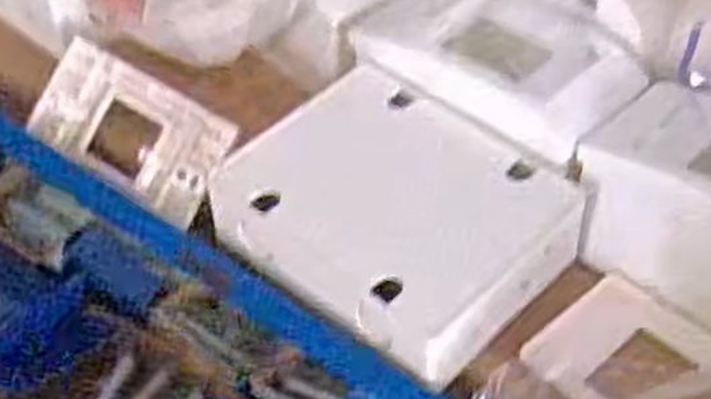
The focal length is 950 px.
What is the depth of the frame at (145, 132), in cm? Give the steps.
Opposite edges: (46, 83), (211, 178)
True size ≈ 9.4 cm
Apparent size = √((211 - 46)² + (178 - 83)²) = 190 px
Depth = focal length · true size / apparent size = 950 · 9.4 / 190 = 47.0 cm
